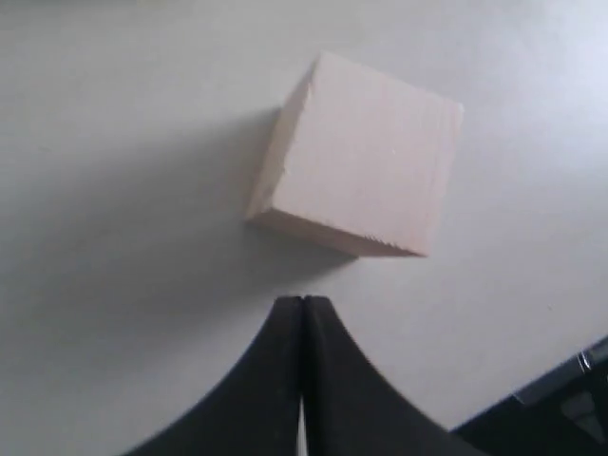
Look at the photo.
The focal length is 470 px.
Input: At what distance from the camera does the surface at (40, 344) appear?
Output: 242mm
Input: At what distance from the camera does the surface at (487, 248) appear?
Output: 319mm
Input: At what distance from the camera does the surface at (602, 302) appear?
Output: 339mm
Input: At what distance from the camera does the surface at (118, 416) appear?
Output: 248mm
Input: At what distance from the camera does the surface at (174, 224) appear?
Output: 267mm
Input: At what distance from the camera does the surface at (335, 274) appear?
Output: 289mm
